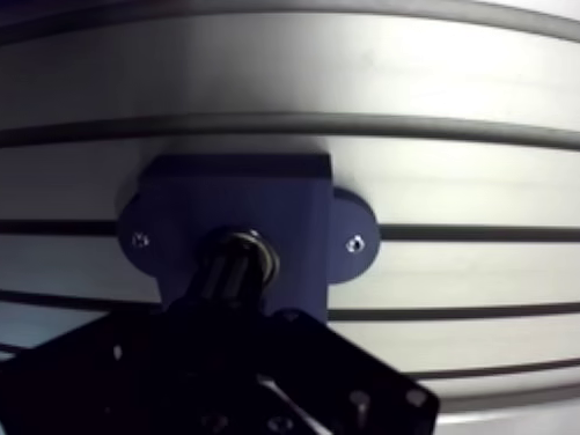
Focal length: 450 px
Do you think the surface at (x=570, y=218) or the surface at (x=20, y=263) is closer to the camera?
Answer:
surface at (x=570, y=218)
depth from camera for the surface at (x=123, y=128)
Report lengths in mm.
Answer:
186
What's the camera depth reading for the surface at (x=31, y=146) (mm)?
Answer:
186
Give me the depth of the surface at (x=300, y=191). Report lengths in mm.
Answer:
164
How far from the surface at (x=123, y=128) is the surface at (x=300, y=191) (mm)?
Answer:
87
